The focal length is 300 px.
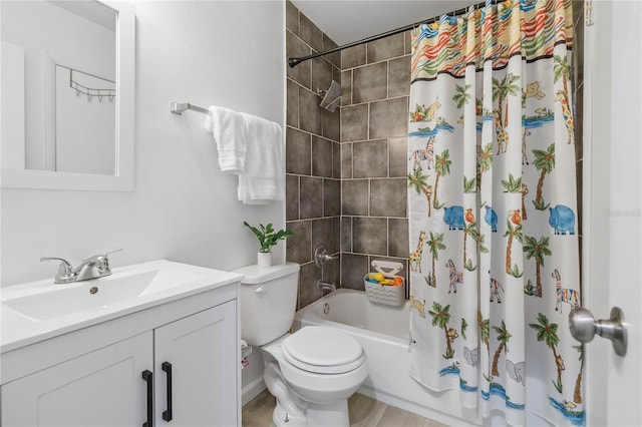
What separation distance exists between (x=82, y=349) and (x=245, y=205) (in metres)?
1.11

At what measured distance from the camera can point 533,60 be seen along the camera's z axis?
4.60 feet

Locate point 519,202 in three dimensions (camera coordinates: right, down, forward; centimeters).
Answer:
(87, -5, 134)

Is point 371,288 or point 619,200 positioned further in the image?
point 371,288

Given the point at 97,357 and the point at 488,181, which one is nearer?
the point at 97,357

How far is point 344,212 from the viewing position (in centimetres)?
265

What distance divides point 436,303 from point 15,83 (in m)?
1.89

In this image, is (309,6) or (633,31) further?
(309,6)

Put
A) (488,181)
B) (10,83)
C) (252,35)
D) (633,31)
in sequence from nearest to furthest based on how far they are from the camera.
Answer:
(633,31) < (10,83) < (488,181) < (252,35)

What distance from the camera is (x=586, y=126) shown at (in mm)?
1146

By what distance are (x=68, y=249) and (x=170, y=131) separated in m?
0.61

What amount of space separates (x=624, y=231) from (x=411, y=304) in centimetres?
131

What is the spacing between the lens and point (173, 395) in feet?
2.96

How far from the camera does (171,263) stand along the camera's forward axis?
125cm

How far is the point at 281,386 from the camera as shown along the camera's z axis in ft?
5.30

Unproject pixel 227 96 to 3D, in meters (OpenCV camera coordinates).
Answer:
(-0.50, -0.63, 1.63)

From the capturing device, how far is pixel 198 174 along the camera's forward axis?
58.2 inches

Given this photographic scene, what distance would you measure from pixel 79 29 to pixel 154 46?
0.85 feet

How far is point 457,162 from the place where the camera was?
1573mm

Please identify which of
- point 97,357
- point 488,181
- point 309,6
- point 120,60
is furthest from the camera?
point 309,6

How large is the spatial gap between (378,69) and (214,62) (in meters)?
1.40

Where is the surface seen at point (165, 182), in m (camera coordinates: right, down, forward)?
(-0.69, -0.13, 1.34)

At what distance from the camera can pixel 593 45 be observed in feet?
3.00
